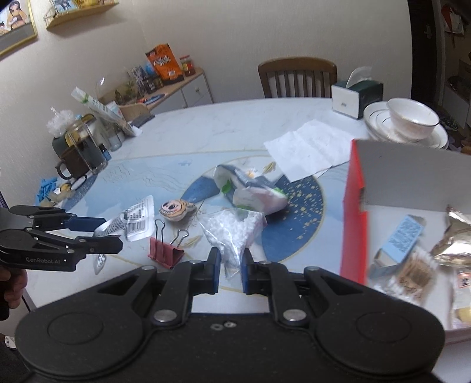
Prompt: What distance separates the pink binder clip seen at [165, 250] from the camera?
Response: 11.6 inches

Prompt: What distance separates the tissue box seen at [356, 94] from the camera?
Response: 16.1 inches

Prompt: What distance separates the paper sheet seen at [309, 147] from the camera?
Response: 16.0 inches

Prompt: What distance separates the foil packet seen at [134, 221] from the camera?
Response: 8.4 inches

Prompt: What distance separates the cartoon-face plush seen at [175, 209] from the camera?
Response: 13.0 inches

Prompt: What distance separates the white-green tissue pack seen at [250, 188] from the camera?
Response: 10.7 inches

